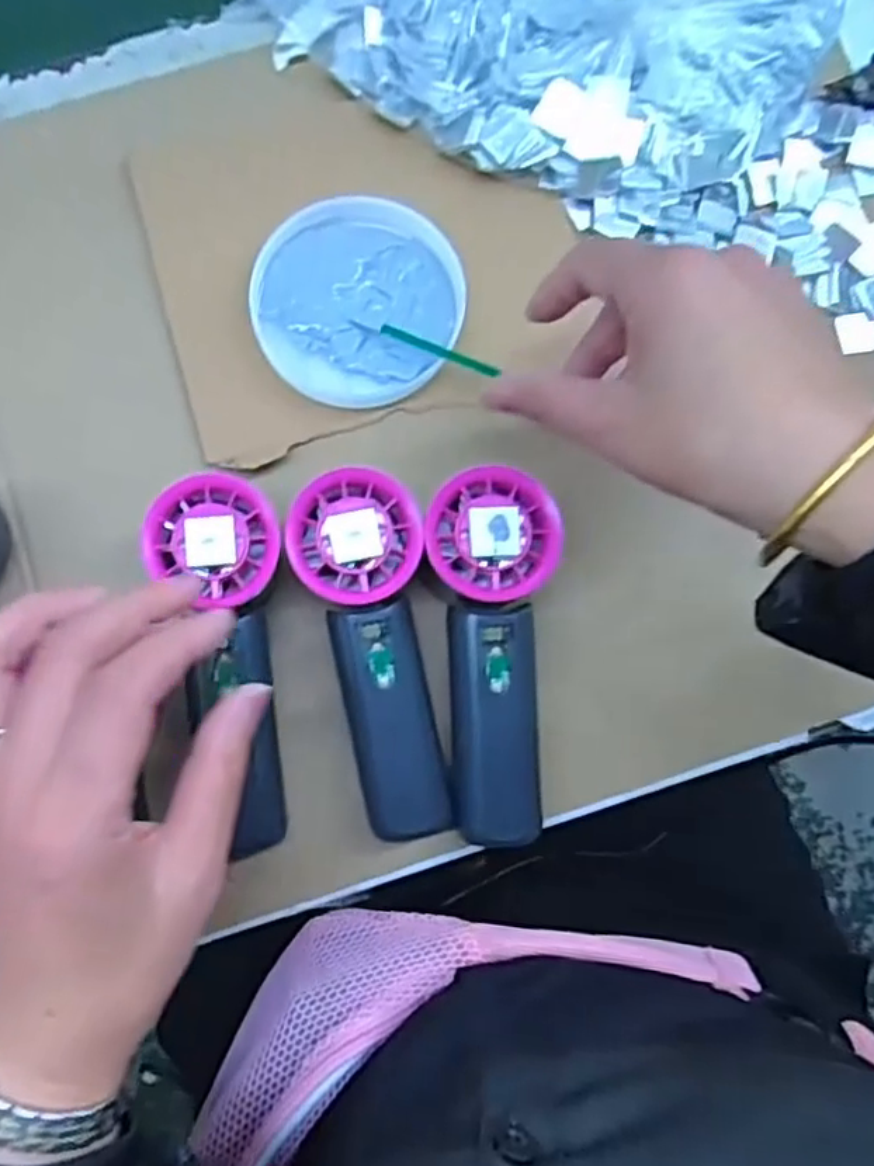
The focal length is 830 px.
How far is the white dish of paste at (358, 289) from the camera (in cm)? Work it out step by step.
Edge pixels: (247, 303), (467, 303)
Actual size: about 10.7 cm
Size in the image = 467 - 247 = 220 px
Depth = focal length * actual size / size in the image = 830 * 10.7 / 220 = 40.4 cm
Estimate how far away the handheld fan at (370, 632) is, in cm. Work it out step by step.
Edge pixels: (344, 466), (391, 841)
Actual size: about 16.5 cm
Size in the image = sqrt((391 - 344)^2 + (841 - 466)^2) = 378 px
Depth = focal length * actual size / size in the image = 830 * 16.5 / 378 = 36.2 cm
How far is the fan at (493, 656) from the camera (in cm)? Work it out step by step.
Edge pixels: (493, 464), (493, 847)
Actual size: about 16.7 cm
Size in the image = 847 - 464 = 383 px
Depth = focal length * actual size / size in the image = 830 * 16.7 / 383 = 36.2 cm
